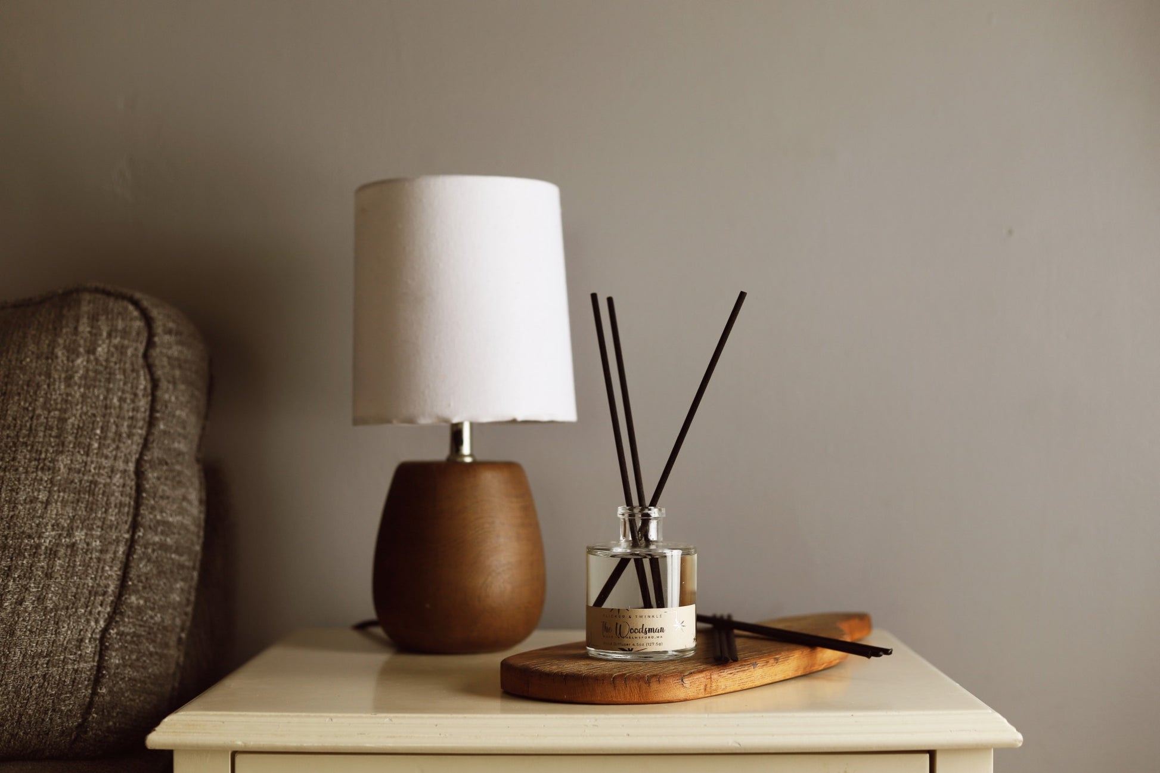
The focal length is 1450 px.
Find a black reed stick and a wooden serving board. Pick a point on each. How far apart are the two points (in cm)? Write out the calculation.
Black reed stick: pixel (680, 435), depth: about 94.0 cm
Wooden serving board: pixel (678, 674), depth: about 87.7 cm
Offset across the image: about 14.2 cm
Depth offset = 94.0 - 87.7 = 6.3 cm
Distance = sqrt(offset across the image^2 + depth offset^2) = sqrt(14.2^2 + 6.3^2) = 15.5 cm
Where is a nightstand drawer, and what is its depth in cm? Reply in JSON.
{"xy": [581, 764], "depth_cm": 85.6}
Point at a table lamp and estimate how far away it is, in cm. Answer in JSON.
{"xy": [458, 374], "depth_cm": 98.0}
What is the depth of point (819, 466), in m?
1.176
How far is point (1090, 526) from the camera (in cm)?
116.1
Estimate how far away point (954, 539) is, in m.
1.170
